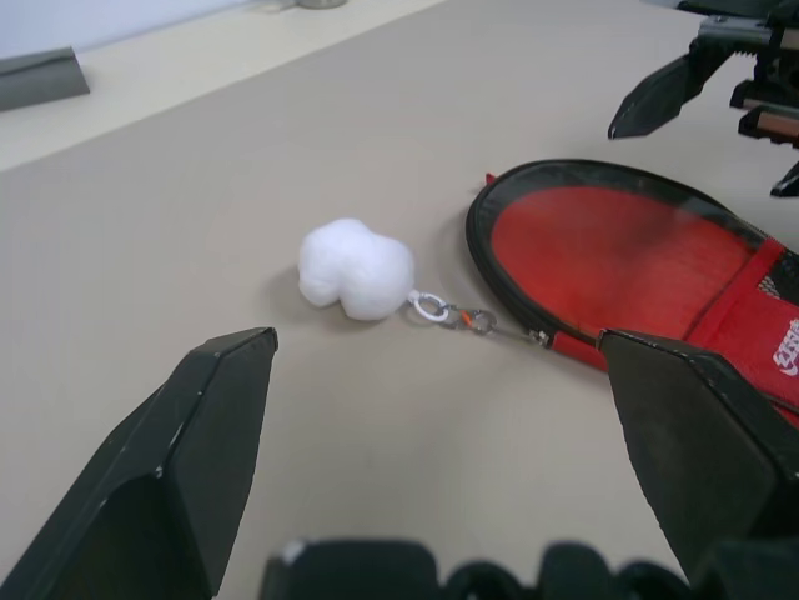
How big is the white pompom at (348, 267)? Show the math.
True size ≈ 6.2 cm
Edge pixels: (301, 251), (411, 288)
Size in pixels = √((411 − 301)² + (288 − 251)²) = 116 px
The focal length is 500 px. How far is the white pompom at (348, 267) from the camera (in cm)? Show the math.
Distance from the camera = focal length × true size / size in pixels = 500 × 6.2 / 116 = 26.7 cm
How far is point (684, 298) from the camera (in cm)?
27.3
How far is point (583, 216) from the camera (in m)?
0.325
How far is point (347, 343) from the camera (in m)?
0.261
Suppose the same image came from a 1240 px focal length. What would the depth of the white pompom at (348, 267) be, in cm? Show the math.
Distance from the camera = focal length × true size / size in pixels = 1240 × 6.2 / 116 = 66.3 cm
